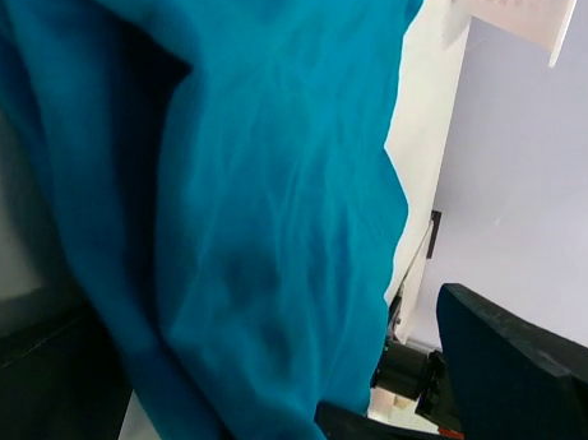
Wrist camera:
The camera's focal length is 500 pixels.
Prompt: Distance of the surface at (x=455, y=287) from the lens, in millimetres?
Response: about 133 mm

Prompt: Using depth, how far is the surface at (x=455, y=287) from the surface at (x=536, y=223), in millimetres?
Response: about 740 mm

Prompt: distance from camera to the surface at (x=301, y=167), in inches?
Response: about 5.8 in

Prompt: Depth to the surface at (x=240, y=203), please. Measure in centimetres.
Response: about 12.0 cm

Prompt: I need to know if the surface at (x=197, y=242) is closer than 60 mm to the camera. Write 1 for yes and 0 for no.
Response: 0

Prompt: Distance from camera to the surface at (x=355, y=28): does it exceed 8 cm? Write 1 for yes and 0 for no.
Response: 1

